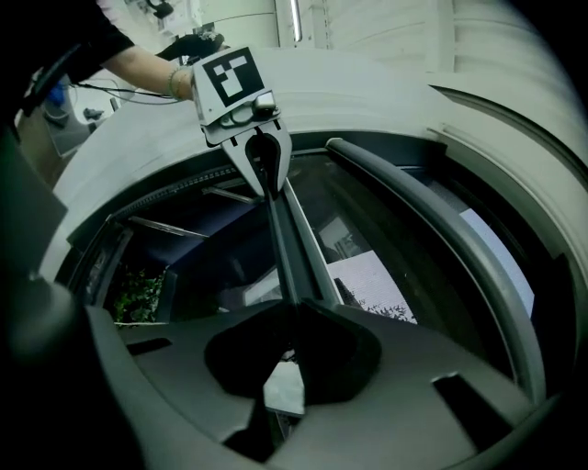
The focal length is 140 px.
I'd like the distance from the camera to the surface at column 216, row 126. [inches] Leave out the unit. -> 5.2
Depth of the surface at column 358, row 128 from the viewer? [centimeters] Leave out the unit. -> 37.4
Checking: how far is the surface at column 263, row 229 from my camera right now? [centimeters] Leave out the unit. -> 48.0
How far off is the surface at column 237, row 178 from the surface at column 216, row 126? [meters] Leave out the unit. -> 0.224
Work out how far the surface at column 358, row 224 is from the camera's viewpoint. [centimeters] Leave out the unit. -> 17.2
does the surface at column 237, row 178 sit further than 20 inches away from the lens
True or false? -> false
